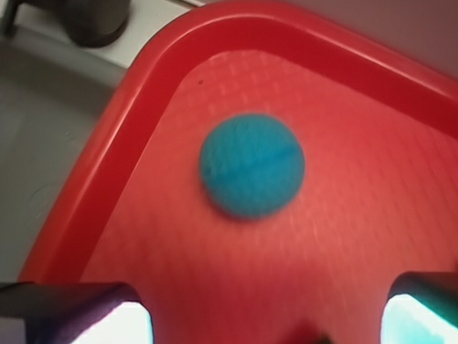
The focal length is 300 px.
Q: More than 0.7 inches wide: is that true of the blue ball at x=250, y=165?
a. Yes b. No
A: a.
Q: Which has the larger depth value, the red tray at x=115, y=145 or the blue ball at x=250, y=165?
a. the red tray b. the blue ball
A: a.
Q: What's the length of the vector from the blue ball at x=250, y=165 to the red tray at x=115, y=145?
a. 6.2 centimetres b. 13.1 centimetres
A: a.
